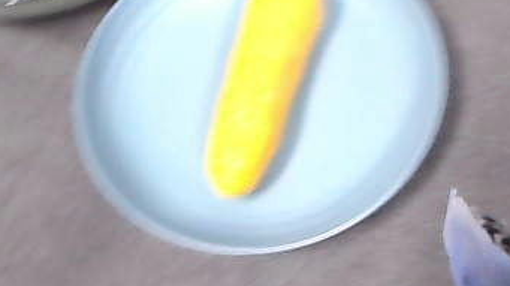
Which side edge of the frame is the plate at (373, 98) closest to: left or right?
right
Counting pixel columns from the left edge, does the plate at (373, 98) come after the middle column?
yes
